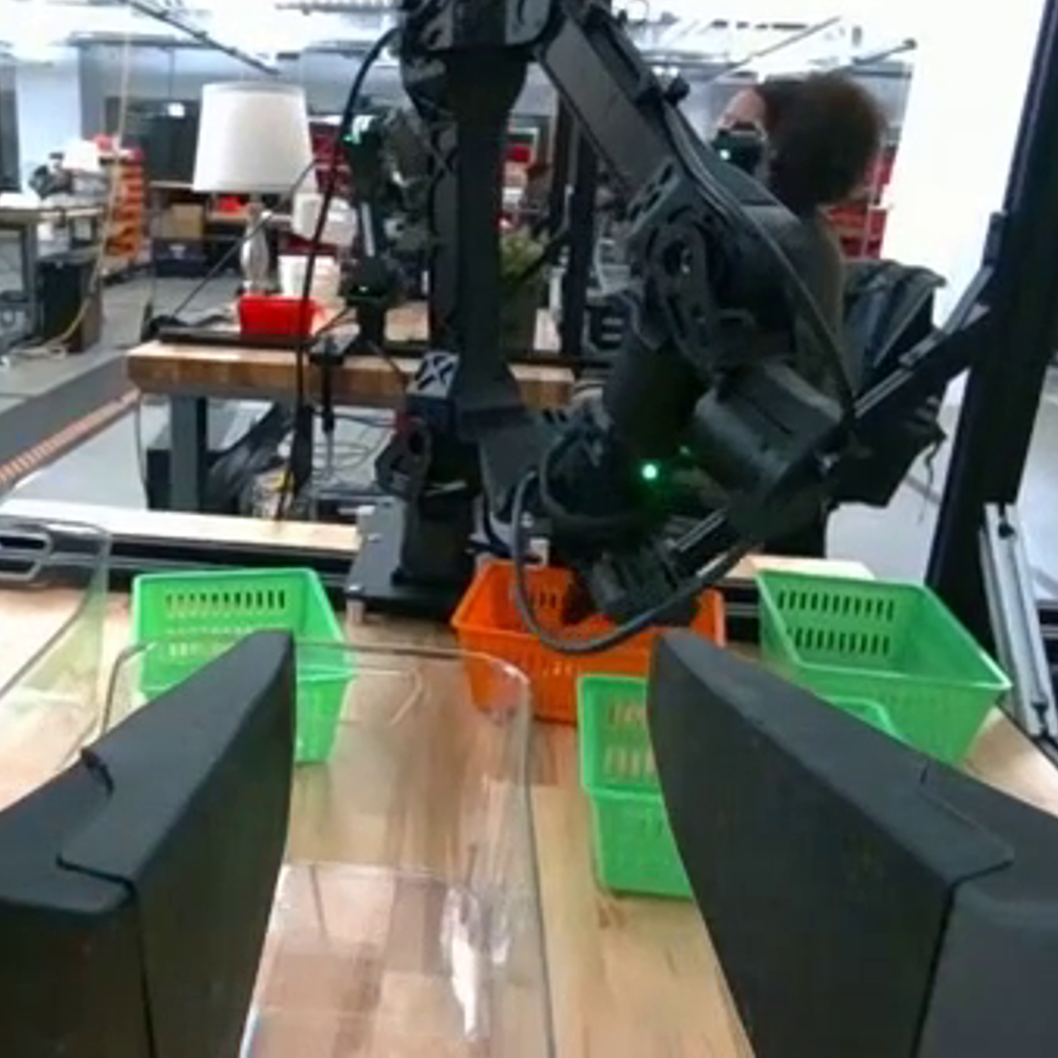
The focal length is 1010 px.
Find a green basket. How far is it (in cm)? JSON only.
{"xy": [866, 638], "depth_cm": 66.9}
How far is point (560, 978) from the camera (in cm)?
40.6
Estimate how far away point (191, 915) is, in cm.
6.7
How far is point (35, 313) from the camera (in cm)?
540.2
